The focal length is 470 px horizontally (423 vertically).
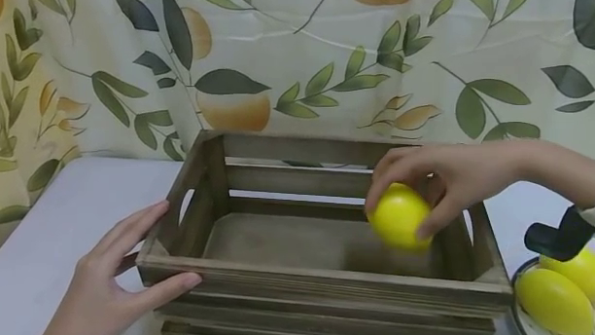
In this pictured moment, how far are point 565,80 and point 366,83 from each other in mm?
248

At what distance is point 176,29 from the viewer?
57.7 cm

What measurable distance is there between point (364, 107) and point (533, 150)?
300mm

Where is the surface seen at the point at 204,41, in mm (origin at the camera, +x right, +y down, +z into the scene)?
(-119, -178, 574)

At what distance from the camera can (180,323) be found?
18.69 inches

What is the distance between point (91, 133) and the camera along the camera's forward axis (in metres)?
0.713

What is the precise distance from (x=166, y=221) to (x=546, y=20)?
1.584 feet

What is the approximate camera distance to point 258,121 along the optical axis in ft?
2.148

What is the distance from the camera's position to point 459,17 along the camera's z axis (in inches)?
20.94

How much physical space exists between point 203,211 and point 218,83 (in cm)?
19.5

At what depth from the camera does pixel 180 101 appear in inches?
26.54

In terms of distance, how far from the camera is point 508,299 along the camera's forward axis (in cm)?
37.6

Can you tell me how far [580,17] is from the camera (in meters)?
0.513

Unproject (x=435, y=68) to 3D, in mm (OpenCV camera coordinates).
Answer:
(178, -140, 589)

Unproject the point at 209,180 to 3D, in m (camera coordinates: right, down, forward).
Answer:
(-0.106, 0.017, 0.568)

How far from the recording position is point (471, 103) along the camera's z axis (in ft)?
2.033

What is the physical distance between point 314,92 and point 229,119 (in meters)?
0.133
